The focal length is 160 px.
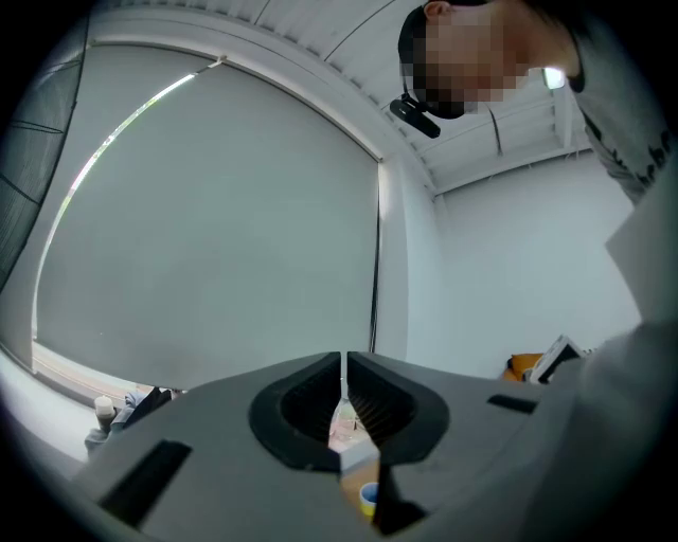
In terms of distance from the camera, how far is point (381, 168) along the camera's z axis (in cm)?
149.3

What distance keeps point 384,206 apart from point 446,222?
1.163 m

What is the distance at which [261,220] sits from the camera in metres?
0.669

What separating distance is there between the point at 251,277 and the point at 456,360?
2050mm

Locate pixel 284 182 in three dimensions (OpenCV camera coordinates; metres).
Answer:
(-0.307, -0.485, 0.770)

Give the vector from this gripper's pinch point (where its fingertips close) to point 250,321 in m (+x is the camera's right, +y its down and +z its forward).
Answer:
(-0.380, 0.152, 0.476)

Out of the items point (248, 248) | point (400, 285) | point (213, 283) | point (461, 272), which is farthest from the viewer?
point (461, 272)

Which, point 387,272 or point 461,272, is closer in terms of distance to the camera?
point 387,272

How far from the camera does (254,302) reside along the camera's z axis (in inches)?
24.07

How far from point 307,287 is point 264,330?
29.3 cm

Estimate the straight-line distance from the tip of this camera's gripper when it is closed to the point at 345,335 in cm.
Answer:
87.1

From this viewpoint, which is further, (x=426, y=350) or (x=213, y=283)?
(x=426, y=350)

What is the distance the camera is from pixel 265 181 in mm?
695

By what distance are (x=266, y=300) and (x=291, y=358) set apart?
0.302 meters

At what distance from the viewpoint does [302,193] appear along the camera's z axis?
2.756 ft

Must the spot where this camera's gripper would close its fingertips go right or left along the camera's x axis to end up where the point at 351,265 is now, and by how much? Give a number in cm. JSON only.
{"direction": "right", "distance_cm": 5.8}

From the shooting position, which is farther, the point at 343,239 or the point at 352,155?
the point at 352,155

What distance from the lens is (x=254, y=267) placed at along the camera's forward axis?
2.067 feet

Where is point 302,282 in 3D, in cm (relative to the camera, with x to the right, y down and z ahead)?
(-19.2, 5.3, 77.5)

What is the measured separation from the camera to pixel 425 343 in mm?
1086

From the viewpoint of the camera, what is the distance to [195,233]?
479 millimetres

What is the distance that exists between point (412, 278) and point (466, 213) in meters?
1.563

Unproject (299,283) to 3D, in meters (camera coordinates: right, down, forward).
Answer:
(-0.205, 0.057, 0.763)

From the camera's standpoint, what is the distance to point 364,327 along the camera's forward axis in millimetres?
1034

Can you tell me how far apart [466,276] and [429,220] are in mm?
790

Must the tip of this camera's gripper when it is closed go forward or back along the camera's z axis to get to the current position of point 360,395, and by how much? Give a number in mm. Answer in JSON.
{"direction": "back", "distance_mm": 23}

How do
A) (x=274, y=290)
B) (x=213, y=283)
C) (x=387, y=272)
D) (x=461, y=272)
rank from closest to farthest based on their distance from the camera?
(x=213, y=283)
(x=274, y=290)
(x=387, y=272)
(x=461, y=272)
